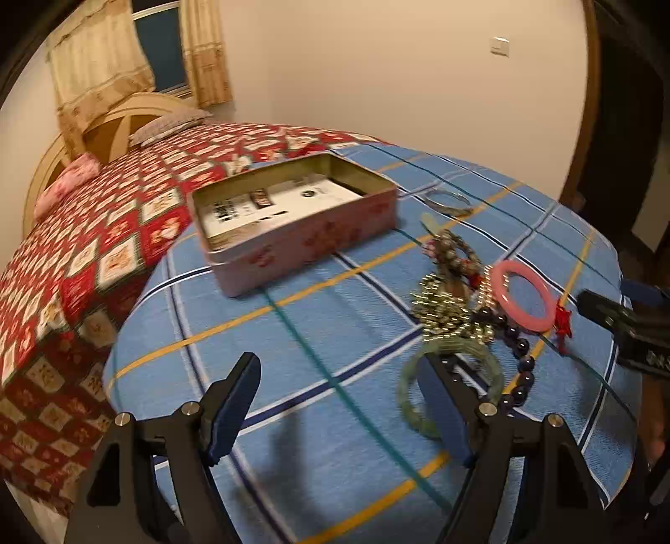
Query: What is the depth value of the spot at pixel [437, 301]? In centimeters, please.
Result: 17.6cm
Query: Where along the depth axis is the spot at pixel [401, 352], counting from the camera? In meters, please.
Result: 0.168m
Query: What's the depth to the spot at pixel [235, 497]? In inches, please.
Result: 3.8in
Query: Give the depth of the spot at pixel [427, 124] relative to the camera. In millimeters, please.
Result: 1168mm
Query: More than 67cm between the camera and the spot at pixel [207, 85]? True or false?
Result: true
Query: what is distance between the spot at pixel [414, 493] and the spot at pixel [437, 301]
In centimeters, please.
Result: 12.9cm
